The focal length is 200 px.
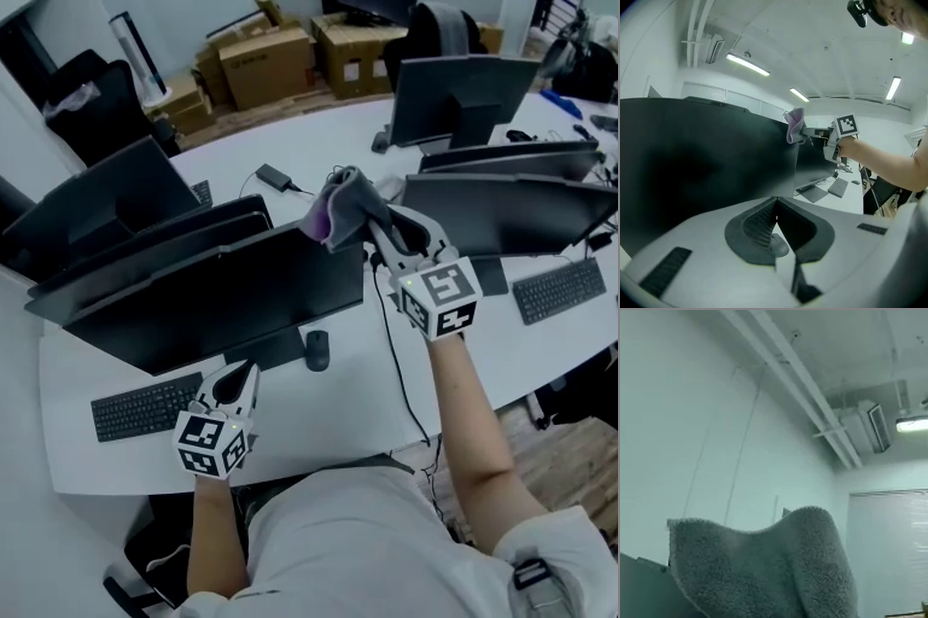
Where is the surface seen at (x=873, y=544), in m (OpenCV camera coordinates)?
(1.306, 1.032, 2.238)

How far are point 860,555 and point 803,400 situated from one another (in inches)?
81.28

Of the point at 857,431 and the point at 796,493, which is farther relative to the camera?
the point at 857,431

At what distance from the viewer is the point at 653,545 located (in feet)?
3.522

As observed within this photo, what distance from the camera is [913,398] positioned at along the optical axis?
8.130ft

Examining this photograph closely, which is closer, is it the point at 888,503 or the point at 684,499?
the point at 684,499

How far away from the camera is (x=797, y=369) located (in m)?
1.795

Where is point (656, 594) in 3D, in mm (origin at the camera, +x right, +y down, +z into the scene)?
(-158, 147, 206)

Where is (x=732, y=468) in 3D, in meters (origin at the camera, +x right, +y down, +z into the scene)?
(-0.328, 0.031, 1.659)

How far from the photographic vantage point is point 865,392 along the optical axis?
265.2cm

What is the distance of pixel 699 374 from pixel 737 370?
421 mm

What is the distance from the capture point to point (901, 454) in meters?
2.617

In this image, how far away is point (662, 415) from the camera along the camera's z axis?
130.8 cm

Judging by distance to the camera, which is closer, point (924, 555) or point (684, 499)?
point (684, 499)

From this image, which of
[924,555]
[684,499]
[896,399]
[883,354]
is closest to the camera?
[684,499]

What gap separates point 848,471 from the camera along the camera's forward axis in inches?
119.94

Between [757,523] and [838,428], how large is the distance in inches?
55.73

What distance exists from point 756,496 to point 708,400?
861mm

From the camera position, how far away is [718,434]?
63.92 inches

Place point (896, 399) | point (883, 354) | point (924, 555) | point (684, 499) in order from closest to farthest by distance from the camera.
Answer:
point (684, 499) → point (924, 555) → point (883, 354) → point (896, 399)

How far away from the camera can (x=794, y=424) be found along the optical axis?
2484mm

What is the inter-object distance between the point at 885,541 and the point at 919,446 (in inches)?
60.67

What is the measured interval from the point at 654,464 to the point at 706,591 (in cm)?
130.4
